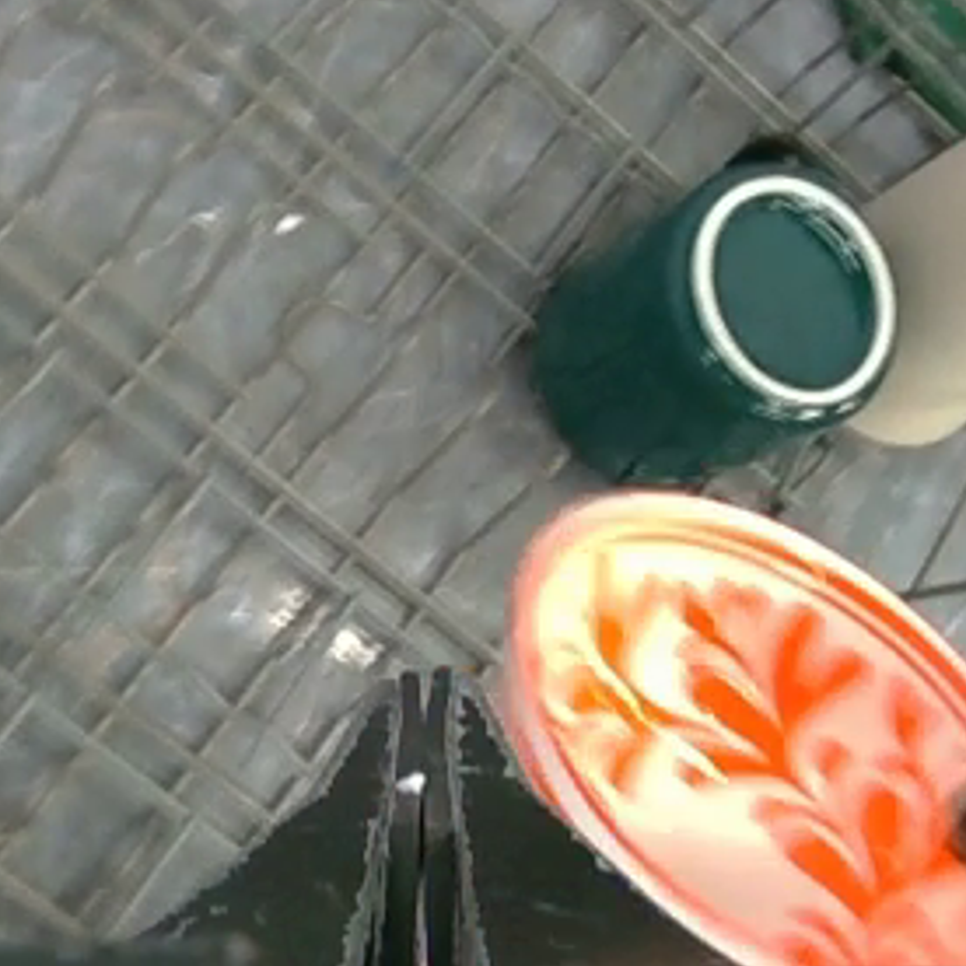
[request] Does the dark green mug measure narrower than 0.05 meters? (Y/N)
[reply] N.
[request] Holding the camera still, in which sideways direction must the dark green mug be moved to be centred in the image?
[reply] left
